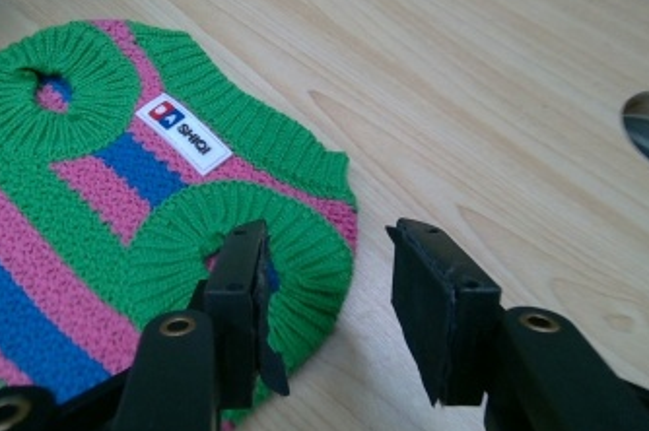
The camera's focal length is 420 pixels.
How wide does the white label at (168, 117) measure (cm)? Approximately 1.3 cm.
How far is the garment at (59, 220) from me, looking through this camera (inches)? Approximately 5.4 in.
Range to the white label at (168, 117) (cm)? Approximately 15.7 cm.
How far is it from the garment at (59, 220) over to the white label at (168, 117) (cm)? Approximately 5.3 cm.
